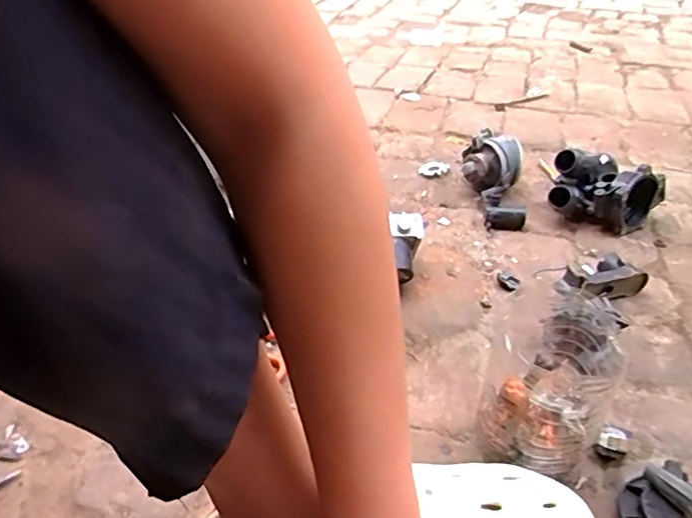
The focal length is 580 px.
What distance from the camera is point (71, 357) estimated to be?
20.1 centimetres

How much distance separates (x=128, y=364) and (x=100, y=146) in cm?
7.7

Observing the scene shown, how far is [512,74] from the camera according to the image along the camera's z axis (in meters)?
1.57

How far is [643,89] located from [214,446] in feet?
4.96

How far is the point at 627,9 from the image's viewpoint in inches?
91.06

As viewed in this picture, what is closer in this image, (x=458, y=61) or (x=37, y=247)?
(x=37, y=247)

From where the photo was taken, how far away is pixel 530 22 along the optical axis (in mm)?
2114

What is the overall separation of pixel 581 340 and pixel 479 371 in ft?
0.42

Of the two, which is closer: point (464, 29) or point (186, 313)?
point (186, 313)

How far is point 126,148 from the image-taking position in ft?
0.65

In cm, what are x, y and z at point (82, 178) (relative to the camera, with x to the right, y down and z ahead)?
(-8.5, -2.6, 18.4)

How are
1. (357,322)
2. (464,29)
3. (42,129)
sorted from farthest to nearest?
(464,29) > (357,322) > (42,129)

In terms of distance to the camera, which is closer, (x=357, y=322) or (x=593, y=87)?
(x=357, y=322)

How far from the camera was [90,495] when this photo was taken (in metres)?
0.51

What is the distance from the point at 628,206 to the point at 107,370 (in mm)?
868

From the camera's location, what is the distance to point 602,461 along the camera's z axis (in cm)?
55.5

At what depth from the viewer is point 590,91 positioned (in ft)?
4.73

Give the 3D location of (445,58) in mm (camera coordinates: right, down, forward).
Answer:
(278, -566, 1653)

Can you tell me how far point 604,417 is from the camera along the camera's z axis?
0.60 meters

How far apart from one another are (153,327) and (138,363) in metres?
0.01

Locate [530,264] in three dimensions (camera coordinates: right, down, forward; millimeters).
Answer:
(255, 8, 820)

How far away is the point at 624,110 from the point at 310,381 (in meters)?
1.29

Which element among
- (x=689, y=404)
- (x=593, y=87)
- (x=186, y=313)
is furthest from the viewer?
(x=593, y=87)
